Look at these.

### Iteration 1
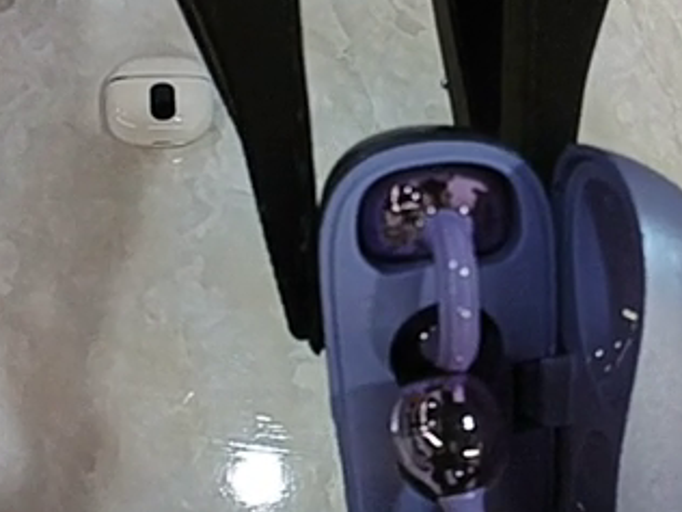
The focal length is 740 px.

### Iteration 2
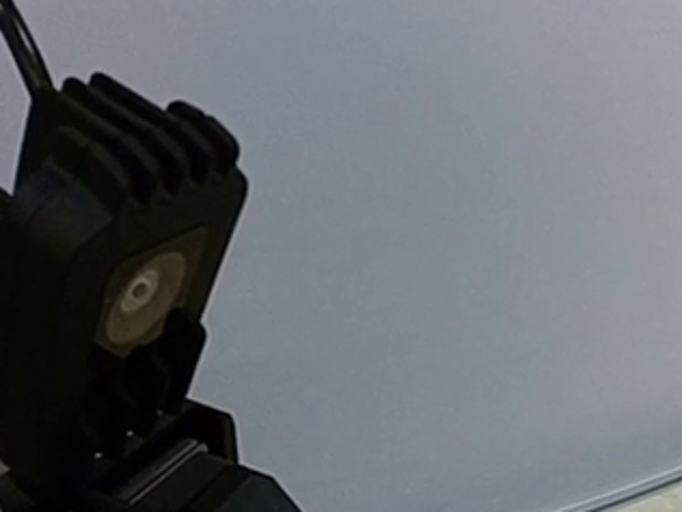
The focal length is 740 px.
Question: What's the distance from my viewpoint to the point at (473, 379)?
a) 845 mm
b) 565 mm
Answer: b

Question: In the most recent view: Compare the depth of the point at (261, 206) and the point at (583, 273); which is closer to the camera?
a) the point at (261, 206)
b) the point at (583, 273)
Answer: a

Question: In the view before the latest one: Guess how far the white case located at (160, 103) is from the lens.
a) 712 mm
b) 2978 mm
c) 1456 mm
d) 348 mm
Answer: d

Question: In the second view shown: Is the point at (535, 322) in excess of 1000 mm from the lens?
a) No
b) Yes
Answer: a

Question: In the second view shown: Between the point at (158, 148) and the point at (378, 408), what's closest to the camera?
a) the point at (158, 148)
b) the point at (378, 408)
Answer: a

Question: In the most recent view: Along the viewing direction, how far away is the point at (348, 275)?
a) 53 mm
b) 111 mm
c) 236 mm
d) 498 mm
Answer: d

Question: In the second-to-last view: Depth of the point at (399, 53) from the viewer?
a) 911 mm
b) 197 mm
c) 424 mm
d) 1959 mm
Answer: c

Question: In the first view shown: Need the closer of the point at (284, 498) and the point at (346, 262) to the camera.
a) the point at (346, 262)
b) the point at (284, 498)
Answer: a

